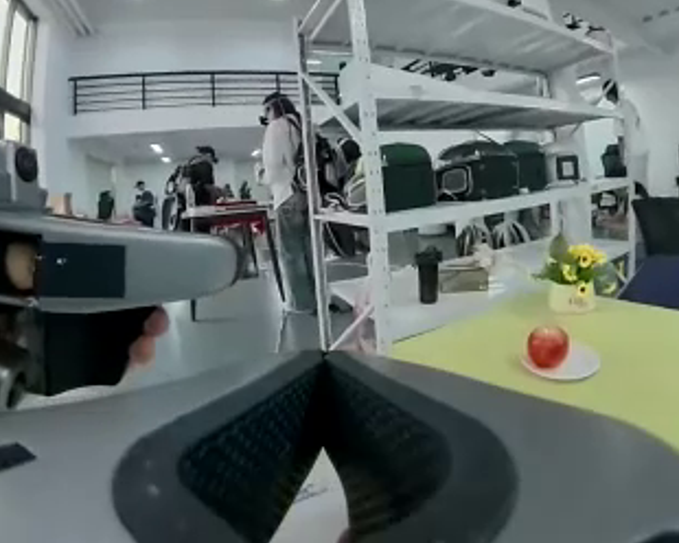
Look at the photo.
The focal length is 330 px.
I want to know how far the apple at pixel column 548, row 349 is from the camera.
[a] 1.2 metres
[b] 0.6 metres
b
I want to know how far point column 55, row 7 is from the camera.
[a] 3.4 metres
[b] 2.0 metres
[c] 0.7 metres
[d] 1.2 metres
a
I want to know how far point column 152, row 49 is from the camera.
[a] 9.6 metres
[b] 17.9 metres
[c] 5.1 metres
c
I want to know how far point column 386, row 38 is from the camera.
[a] 2.6 metres
[b] 4.9 metres
[c] 1.4 metres
c
I want to know how far point column 491, row 320 is from the camera.
[a] 0.9 metres
[b] 1.9 metres
[c] 4.1 metres
a
I want to know how far point column 526, row 296 is from the camera.
[a] 1.0 metres
[b] 0.4 metres
a
